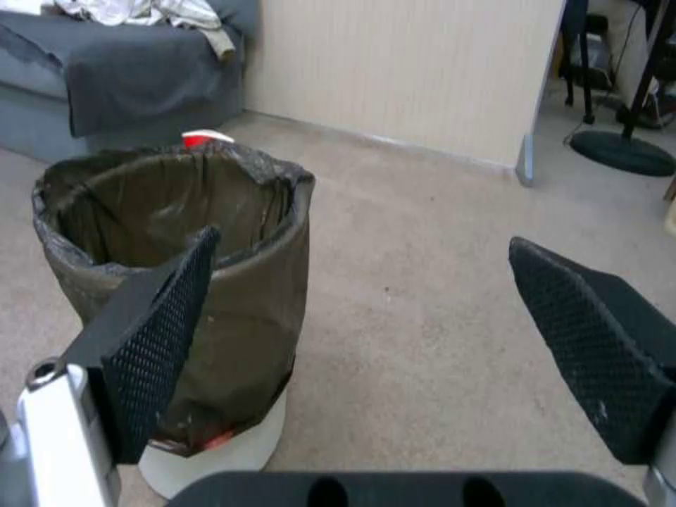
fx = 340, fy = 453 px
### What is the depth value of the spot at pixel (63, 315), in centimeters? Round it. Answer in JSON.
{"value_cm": 54}

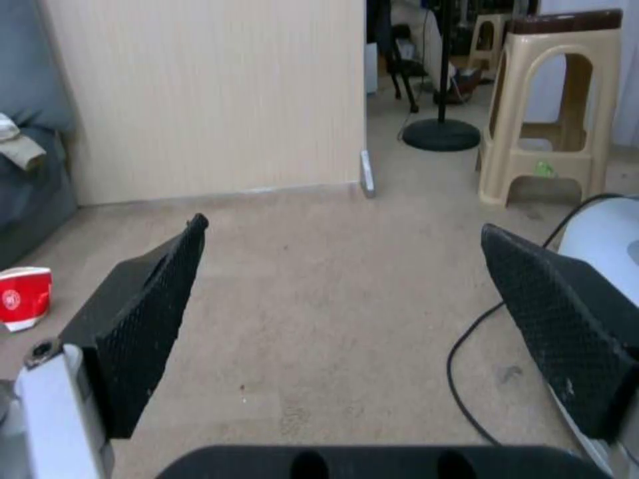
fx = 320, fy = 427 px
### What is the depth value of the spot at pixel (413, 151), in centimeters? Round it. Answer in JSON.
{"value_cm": 163}

